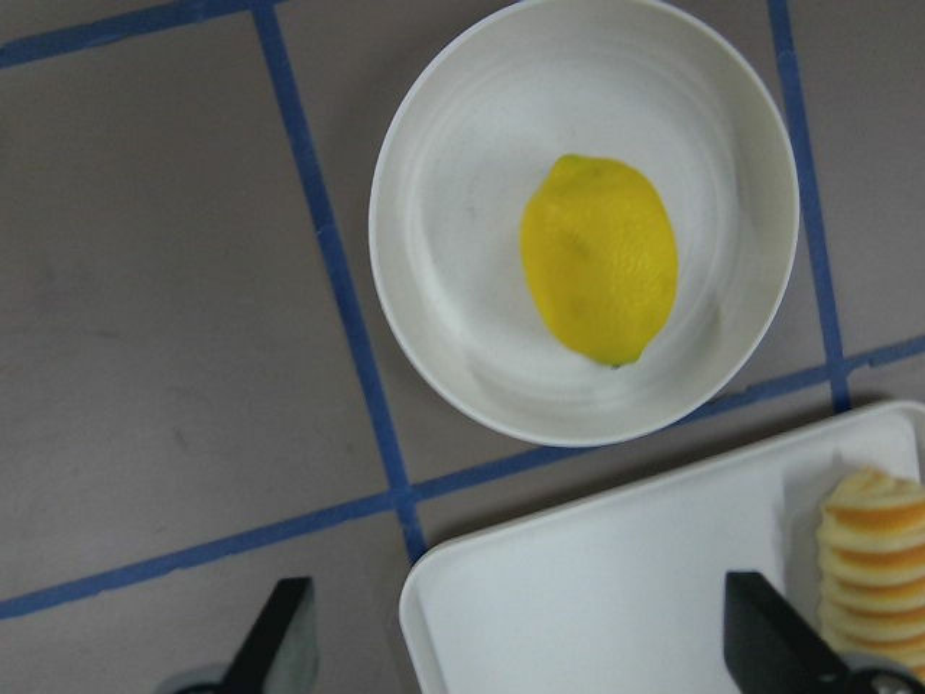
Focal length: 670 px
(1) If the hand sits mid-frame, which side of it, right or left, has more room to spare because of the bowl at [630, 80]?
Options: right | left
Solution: left
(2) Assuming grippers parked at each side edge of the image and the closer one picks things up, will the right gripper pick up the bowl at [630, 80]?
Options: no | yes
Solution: yes
